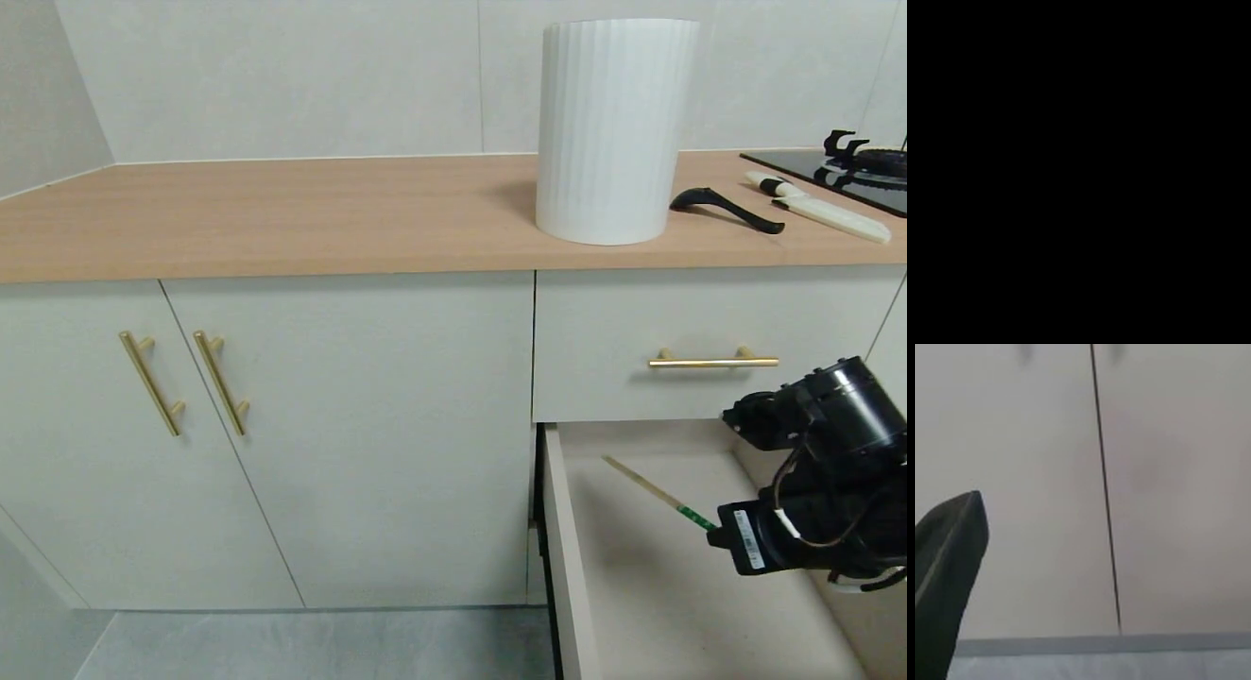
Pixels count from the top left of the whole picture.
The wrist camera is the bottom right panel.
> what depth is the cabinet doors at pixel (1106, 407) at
approximately 48.5 cm
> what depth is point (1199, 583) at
approximately 62.9 cm
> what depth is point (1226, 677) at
approximately 75.7 cm
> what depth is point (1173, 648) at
approximately 79.4 cm
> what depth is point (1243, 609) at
approximately 65.5 cm
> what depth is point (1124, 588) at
approximately 64.1 cm
